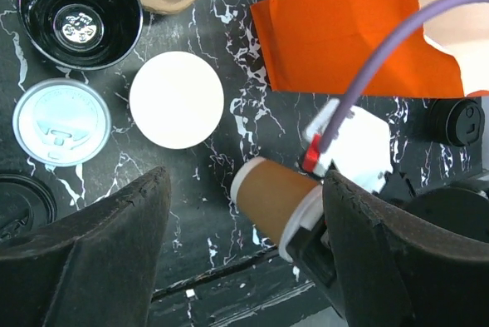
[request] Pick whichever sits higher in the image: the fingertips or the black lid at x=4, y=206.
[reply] The fingertips are higher in the image.
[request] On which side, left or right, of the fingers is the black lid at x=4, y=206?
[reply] Should be left.
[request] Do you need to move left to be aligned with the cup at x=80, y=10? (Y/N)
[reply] Y
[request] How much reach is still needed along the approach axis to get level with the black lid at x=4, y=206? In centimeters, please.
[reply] That'd be 7.7 cm.
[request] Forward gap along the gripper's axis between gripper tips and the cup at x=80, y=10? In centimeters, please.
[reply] 23.4 cm.
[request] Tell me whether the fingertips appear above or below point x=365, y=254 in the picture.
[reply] In the picture, the fingertips are above point x=365, y=254.
